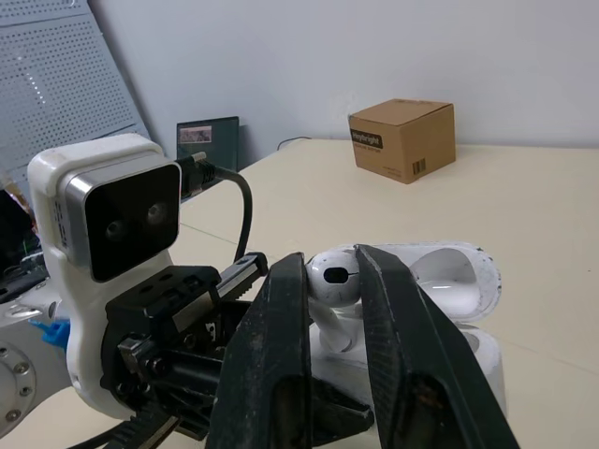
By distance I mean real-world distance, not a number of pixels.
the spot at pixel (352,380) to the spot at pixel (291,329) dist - 4.5 cm
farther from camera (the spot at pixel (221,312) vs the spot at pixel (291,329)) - The spot at pixel (221,312)
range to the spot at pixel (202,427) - 12.2 cm
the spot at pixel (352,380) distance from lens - 10.1 cm
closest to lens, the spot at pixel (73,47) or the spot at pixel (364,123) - The spot at pixel (364,123)
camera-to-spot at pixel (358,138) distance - 63.6 cm
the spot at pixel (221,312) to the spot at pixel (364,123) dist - 51.5 cm
